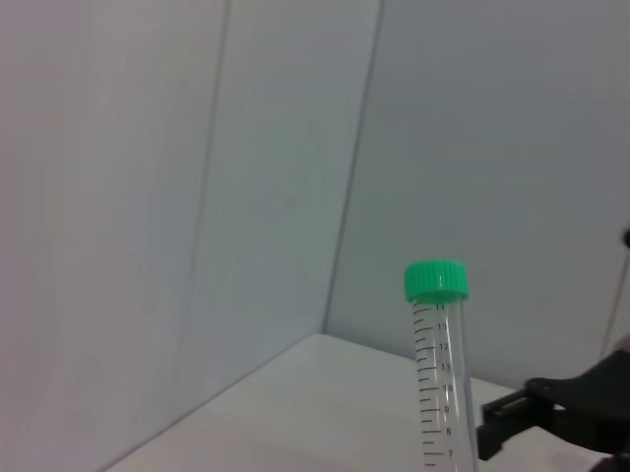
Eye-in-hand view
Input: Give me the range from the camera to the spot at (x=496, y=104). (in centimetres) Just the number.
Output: 79.6
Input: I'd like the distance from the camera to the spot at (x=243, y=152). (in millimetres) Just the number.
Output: 576
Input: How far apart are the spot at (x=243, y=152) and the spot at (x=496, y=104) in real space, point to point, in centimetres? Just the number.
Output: 39.2
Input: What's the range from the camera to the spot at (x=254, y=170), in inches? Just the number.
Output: 23.8
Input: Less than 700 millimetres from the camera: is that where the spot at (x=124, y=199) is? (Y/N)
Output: Y
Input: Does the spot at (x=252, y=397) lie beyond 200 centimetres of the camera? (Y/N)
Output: N
